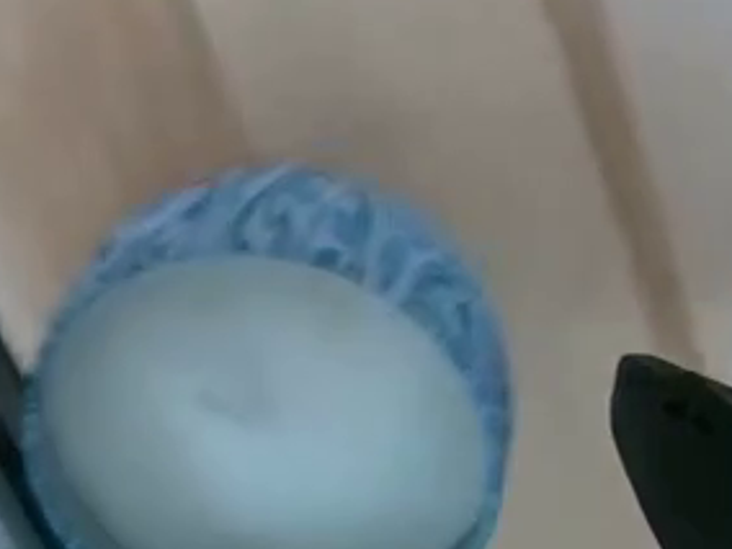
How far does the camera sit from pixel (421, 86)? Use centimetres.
That's 11.7 cm.
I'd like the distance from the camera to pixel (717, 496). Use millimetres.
Pixel (717, 496) sits about 94 mm away.
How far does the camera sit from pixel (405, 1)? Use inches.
Close to 4.4 in.
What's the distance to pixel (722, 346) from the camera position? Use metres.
I'd say 0.131 m.
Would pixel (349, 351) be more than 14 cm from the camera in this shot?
no
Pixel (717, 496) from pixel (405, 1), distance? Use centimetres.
Close to 7.0 cm.
